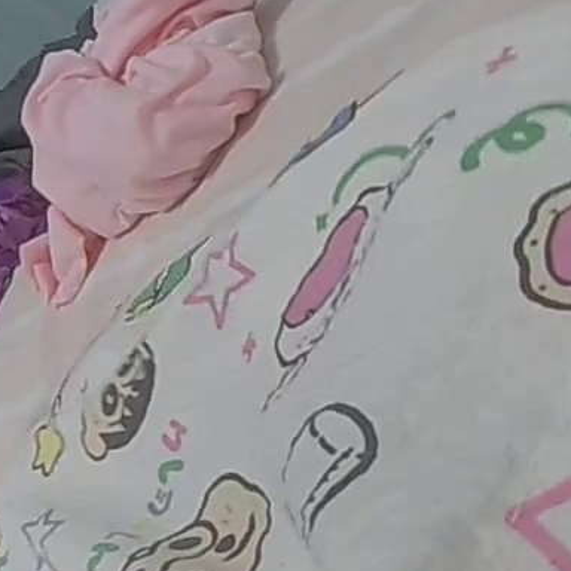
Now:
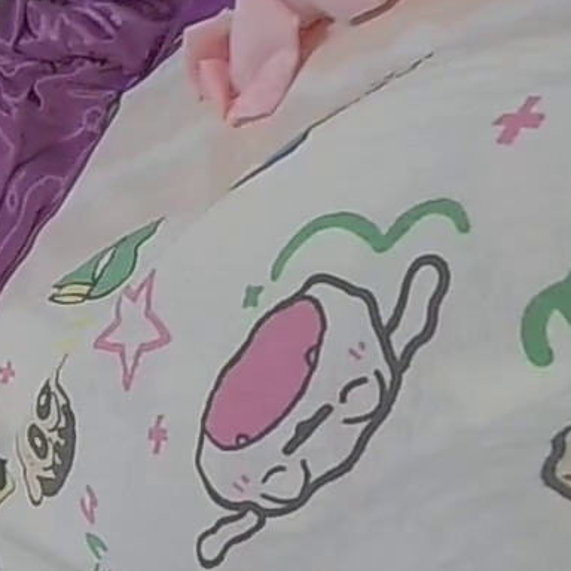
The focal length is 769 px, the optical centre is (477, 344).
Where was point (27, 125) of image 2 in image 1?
out of view
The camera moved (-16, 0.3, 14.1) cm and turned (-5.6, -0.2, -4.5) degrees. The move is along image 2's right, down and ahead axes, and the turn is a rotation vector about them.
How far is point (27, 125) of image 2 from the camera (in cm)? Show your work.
In image 1: out of view, so can't triangulate
Depth ≈ 41.3 cm
